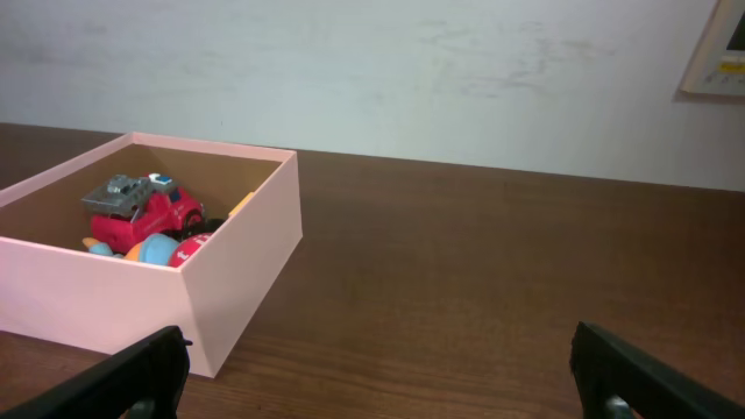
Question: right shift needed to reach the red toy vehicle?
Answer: No.

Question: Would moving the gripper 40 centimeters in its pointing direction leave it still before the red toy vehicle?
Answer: No.

